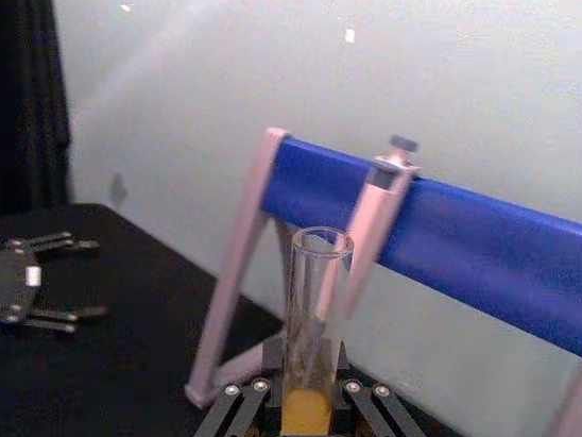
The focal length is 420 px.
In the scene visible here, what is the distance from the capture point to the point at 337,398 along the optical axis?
0.447 ft

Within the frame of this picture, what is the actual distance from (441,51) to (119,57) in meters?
0.561

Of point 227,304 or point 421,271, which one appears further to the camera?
point 227,304

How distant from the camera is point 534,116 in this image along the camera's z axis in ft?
1.081

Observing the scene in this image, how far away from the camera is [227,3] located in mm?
521

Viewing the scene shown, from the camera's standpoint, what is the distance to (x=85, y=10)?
748mm

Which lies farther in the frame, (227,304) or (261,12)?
(261,12)

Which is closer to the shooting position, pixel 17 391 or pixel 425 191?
pixel 425 191

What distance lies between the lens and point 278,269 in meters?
0.565

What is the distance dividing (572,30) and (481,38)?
2.48 inches

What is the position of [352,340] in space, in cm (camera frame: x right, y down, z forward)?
(7.3, 14.6, 50.1)

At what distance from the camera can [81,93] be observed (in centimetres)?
82.5

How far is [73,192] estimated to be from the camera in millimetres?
952

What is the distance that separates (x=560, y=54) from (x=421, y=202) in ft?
0.519

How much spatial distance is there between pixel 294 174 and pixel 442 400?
0.943 ft

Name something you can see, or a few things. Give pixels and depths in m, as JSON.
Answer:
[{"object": "test tube", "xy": [315, 315], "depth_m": 0.117}]

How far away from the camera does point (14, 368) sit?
0.422 m

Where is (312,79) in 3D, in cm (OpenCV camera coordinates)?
(2.4, -15.4, 46.2)
